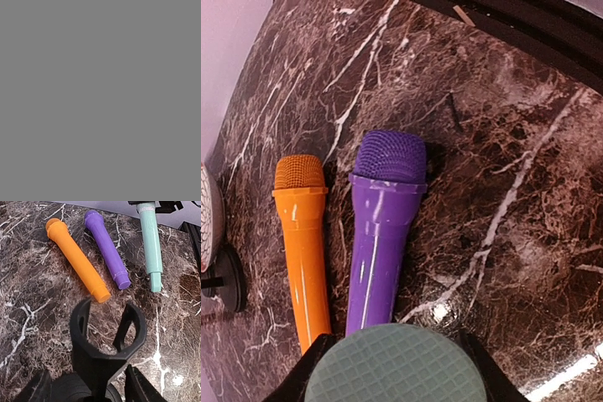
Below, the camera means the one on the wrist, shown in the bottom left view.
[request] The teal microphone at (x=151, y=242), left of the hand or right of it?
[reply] Right
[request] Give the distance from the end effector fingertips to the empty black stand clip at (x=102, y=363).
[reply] 2.5 centimeters
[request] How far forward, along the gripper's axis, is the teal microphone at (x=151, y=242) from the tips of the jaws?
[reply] 26.4 centimeters
